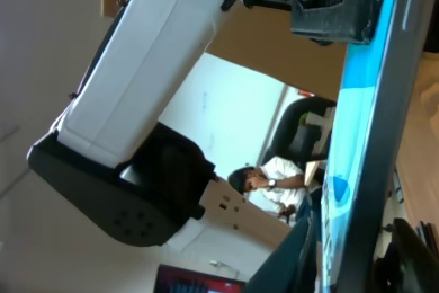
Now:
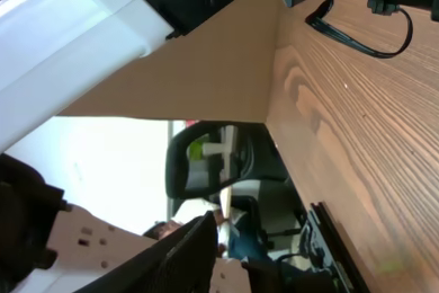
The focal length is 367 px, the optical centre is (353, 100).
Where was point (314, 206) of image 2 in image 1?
[423, 225]
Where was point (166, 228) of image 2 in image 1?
[254, 173]
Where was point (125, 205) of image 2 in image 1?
[228, 140]
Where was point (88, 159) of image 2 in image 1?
[214, 91]
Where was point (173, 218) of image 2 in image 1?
[262, 166]
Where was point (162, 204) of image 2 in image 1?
[256, 150]
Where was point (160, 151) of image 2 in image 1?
[269, 105]
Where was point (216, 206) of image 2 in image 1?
[300, 171]
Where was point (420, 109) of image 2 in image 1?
out of view
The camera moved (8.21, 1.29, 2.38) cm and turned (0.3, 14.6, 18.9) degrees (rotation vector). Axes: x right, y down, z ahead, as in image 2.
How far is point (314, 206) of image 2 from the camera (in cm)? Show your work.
Match in image 1: (423, 225)
Lens distortion: small
Corrected for the turn = (423, 225) rotated by (-0.3, -14.6, -18.9) degrees = (366, 210)
Disparity in x = 366 - 314 = 52 px
Pixels from centre = 366 - 353 = 13 px
Depth = (focal length · move right - pixels from centre · move ahead) / disparity = (367 · 8.21 - 13 · 2.38) / 52 = (3013.07 - 30.94) / 52 = 2982.13 / 52 = 57.3 cm
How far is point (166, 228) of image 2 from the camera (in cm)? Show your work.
Match in image 1: (254, 173)
Lens distortion: small
Corrected for the turn = (254, 173) rotated by (-0.3, -14.6, -18.9) degrees = (179, 230)
Disparity in x = 179 - 166 = 13 px
Pixels from centre = 179 - 353 = -174 px
Depth = (focal length · move right - pixels from centre · move ahead) / disparity = (367 · 8.21 - (-174) · 2.38) / 13 = (3013.07 - (-414.12)) / 13 = 3427.19 / 13 = 263.6 cm
